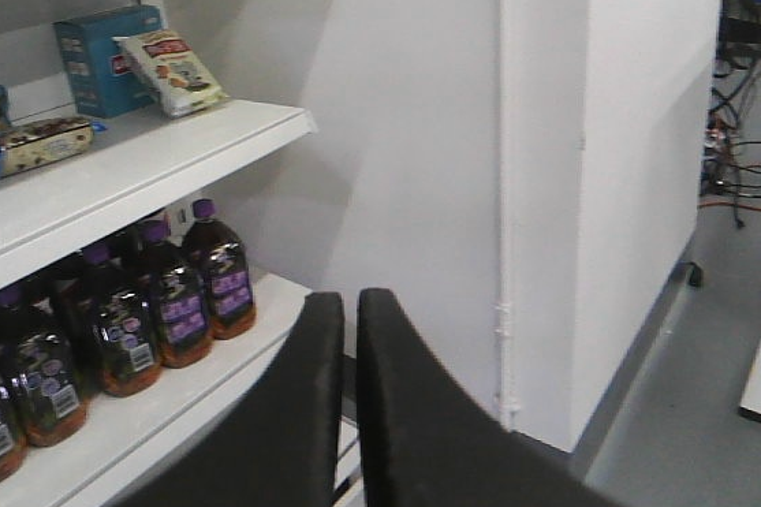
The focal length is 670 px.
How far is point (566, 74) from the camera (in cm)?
89.1
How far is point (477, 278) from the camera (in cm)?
110.6
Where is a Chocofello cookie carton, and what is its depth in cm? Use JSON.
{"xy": [107, 90], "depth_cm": 101.8}
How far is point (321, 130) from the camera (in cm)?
120.8
